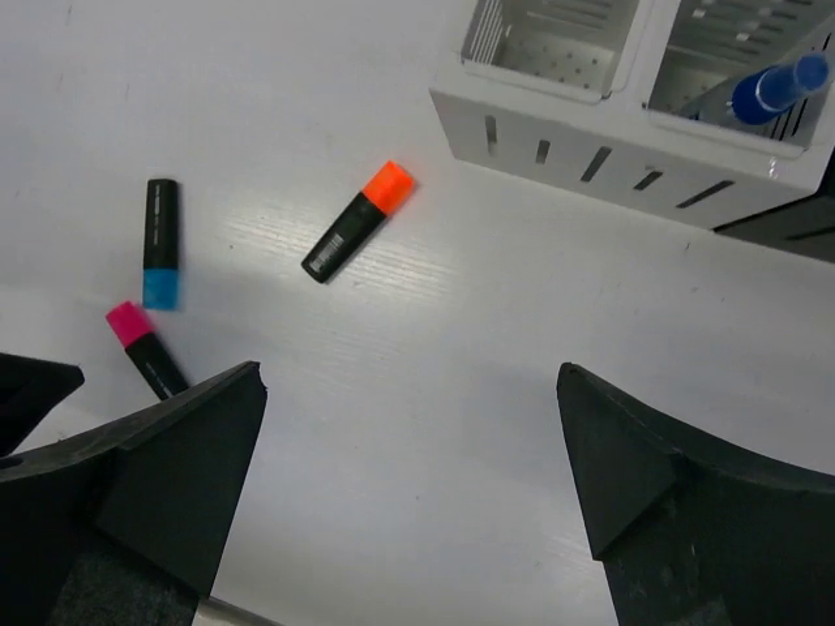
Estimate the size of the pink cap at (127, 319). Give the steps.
Physical size: about 3.1 cm
Endpoints: (119, 305), (139, 338)
Size in the image = sqrt((139 - 119)^2 + (338 - 305)^2) = 39 px
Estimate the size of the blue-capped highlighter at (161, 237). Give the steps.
Physical size: about 10.4 cm
Endpoints: (160, 309), (163, 179)
Size in the image = sqrt((163 - 160)^2 + (309 - 179)^2) = 130 px
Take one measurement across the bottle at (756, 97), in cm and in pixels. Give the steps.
Physical size: about 2.2 cm
Endpoints: (750, 76), (764, 123)
Size in the image = sqrt((764 - 750)^2 + (123 - 76)^2) = 49 px
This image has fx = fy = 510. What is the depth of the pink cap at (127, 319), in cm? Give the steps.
Distance from the camera = focal length * physical size / size in the image = 510 * 3.1 / 39 = 40.5 cm
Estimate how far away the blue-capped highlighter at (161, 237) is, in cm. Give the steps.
Distance from the camera = focal length * physical size / size in the image = 510 * 10.4 / 130 = 40.8 cm
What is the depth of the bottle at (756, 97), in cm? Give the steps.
Distance from the camera = focal length * physical size / size in the image = 510 * 2.2 / 49 = 22.9 cm
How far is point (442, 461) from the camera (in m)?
0.384
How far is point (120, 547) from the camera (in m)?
0.081
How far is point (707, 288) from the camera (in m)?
0.356
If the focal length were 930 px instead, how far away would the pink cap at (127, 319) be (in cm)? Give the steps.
Distance from the camera = focal length * physical size / size in the image = 930 * 3.1 / 39 = 73.9 cm
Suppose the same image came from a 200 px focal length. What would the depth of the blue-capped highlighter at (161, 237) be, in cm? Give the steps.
Distance from the camera = focal length * physical size / size in the image = 200 * 10.4 / 130 = 16.0 cm
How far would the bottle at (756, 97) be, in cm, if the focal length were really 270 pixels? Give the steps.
Distance from the camera = focal length * physical size / size in the image = 270 * 2.2 / 49 = 12.1 cm
